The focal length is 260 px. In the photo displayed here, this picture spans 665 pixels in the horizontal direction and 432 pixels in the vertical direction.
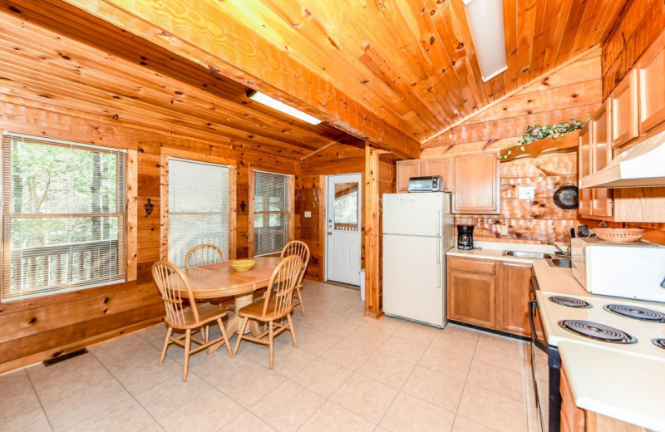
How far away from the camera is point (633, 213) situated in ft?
5.69

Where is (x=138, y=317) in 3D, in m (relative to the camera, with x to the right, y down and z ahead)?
(-2.22, 1.17, 3.03)

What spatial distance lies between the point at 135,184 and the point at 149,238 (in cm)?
64

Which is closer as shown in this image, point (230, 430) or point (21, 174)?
point (230, 430)

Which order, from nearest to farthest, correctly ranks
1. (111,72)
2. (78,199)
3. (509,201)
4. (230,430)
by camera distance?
(230,430), (111,72), (78,199), (509,201)

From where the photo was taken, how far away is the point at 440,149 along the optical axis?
12.2 ft

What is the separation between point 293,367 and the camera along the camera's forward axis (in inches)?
91.4

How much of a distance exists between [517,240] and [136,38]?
4080 millimetres

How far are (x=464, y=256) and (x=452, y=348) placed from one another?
0.98m

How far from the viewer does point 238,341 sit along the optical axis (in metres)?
2.46

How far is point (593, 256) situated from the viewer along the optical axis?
5.38ft

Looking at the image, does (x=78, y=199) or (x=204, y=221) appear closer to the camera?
(x=78, y=199)

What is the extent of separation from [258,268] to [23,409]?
188 cm

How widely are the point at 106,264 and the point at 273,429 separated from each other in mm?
2499

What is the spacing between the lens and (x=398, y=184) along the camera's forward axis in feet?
12.5

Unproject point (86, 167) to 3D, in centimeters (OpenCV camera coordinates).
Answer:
(-252, -50, 271)

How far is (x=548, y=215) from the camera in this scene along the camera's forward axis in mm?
3047

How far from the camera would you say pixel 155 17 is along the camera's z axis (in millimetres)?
1043

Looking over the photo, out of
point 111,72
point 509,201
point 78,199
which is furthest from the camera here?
point 509,201

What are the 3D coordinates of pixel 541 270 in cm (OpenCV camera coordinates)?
(178, 46, 226)

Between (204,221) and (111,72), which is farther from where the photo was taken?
(204,221)

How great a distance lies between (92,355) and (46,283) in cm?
80

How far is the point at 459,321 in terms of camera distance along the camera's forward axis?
10.1ft
